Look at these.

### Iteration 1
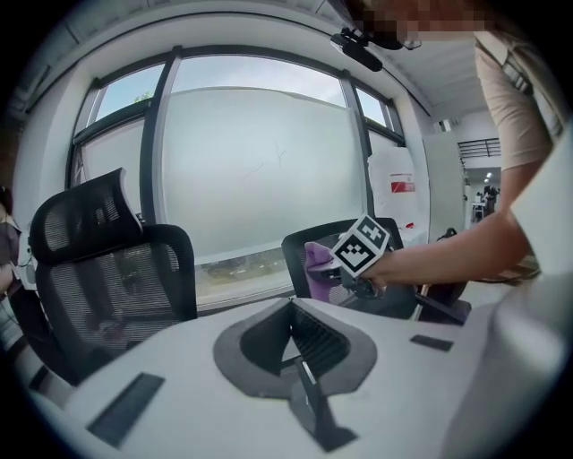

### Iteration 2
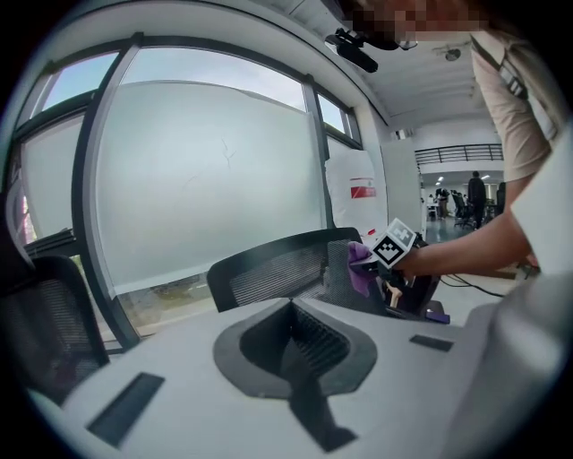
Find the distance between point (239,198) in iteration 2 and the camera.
Estimated at 32.9 inches.
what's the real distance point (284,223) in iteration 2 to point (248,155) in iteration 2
Somewhere around 22.4 inches.

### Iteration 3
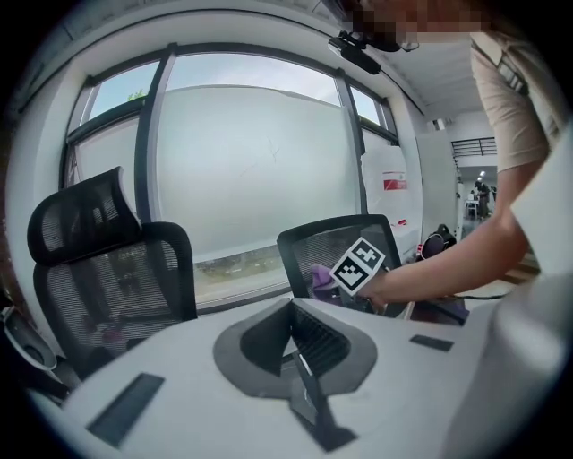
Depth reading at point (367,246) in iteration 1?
Roughly 7.3 inches.
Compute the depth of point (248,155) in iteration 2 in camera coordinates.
Point (248,155) in iteration 2 sits about 32.8 inches away.
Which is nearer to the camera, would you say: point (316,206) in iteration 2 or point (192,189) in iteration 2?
It looks like point (192,189) in iteration 2 is nearer.
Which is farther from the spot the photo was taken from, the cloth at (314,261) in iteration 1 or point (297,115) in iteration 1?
Point (297,115) in iteration 1 is the farther one.
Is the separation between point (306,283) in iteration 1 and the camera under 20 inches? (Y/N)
Y
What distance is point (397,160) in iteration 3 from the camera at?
Depth: 24.3 inches.
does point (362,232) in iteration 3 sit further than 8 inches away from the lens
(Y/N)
Y
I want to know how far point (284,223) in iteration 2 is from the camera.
41.9 inches.
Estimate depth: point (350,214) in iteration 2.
I'd estimate 27.7 inches.
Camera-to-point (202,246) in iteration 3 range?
Close to 32.6 inches.
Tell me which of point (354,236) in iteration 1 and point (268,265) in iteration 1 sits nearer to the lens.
Looks like point (354,236) in iteration 1.
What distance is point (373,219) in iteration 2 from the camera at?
Looks like 27.8 inches.
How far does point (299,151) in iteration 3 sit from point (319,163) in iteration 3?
7.9 inches or so.
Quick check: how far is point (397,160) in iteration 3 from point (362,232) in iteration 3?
Around 23.3 inches.
